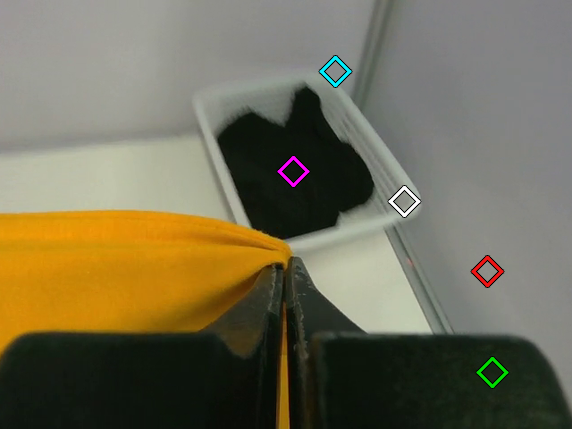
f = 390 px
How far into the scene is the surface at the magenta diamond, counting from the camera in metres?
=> Around 0.640 m.
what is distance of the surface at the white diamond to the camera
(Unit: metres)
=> 0.567 m or so.
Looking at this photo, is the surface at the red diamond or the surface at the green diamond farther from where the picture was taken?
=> The surface at the red diamond.
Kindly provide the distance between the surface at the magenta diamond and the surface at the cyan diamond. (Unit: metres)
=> Looks like 0.234 m.
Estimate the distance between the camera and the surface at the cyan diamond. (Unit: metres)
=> About 0.734 m.
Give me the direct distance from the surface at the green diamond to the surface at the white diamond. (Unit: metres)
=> approx 0.559 m
